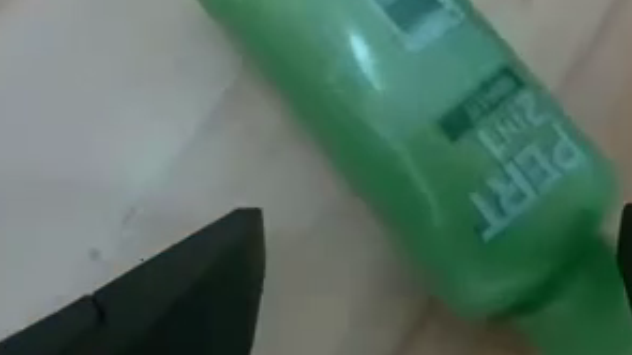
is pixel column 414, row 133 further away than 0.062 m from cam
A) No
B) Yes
B)
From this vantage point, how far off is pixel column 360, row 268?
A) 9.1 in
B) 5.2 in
B)
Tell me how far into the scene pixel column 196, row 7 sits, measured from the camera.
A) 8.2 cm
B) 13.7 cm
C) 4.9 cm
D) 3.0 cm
B)
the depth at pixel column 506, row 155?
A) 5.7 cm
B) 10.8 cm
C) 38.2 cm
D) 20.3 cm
B)
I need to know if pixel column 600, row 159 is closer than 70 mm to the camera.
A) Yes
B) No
B)
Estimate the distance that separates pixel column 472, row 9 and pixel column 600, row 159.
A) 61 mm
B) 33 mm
B)
